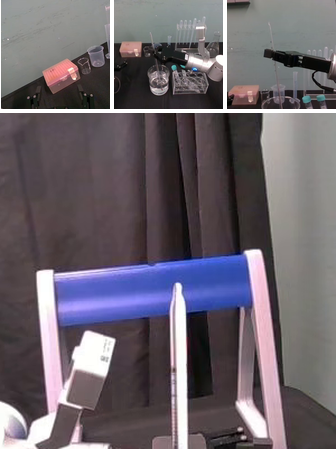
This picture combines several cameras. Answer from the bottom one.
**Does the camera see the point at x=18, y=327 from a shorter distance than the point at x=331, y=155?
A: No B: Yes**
A: No

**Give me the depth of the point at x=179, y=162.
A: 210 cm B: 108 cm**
B: 108 cm

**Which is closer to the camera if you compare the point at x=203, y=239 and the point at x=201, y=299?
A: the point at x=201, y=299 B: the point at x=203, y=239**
A: the point at x=201, y=299

